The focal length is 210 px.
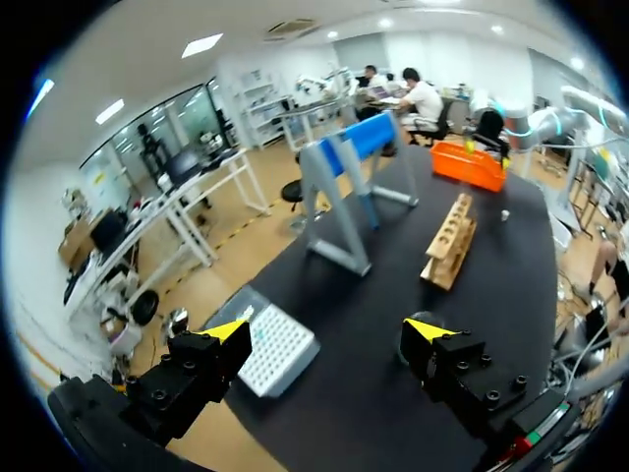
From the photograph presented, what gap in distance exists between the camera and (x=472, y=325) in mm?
296

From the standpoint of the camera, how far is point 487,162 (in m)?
0.578

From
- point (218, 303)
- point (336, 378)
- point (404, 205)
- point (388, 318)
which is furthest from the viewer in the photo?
point (218, 303)

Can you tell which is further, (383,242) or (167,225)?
(167,225)

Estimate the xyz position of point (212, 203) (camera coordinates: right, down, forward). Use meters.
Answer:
(-1.647, -0.636, 2.715)

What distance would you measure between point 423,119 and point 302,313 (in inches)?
99.86

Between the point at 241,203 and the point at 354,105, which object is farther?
the point at 354,105

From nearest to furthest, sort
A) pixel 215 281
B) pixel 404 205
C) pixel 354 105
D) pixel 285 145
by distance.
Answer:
pixel 404 205 < pixel 215 281 < pixel 354 105 < pixel 285 145

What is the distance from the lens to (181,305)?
1.469 meters

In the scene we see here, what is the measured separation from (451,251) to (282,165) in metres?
3.081

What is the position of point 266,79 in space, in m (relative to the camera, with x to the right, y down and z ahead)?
(-1.321, -3.814, 3.491)

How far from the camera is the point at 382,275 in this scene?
1.391ft

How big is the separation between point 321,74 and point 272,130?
98.57 inches

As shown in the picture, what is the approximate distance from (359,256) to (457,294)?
8.66 inches

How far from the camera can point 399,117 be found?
216.9 cm

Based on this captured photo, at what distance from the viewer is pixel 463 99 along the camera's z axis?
2371 mm

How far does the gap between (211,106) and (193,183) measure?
15.028ft

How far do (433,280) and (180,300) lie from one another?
195.2 centimetres

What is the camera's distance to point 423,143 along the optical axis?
2545 millimetres

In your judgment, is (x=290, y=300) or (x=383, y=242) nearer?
(x=290, y=300)

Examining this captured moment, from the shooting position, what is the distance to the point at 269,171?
298.6 cm

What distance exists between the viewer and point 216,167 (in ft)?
4.707

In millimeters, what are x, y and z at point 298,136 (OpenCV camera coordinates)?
(-588, -2446, 4159)
